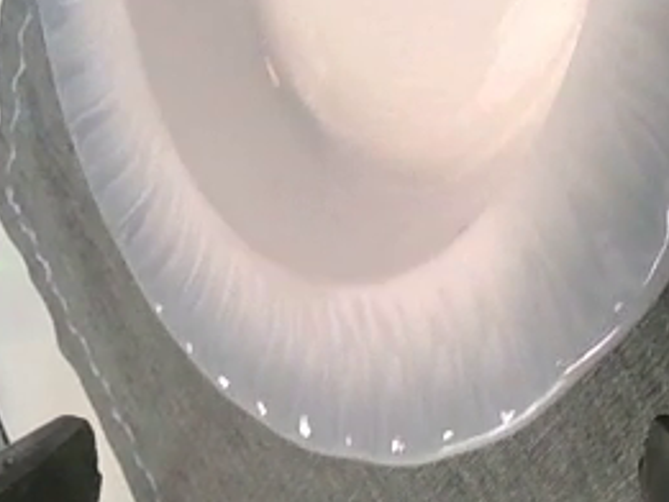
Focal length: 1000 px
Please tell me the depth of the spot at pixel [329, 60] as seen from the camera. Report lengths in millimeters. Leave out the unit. 230
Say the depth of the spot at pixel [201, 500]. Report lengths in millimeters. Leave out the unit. 340
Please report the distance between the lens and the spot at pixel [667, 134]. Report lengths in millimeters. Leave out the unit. 129
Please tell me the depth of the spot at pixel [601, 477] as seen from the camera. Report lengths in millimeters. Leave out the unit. 185
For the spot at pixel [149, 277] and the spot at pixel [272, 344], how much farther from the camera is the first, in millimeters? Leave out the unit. 35
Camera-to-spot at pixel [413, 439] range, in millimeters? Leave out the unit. 169
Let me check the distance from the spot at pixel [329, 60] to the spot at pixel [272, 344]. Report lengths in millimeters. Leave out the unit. 67
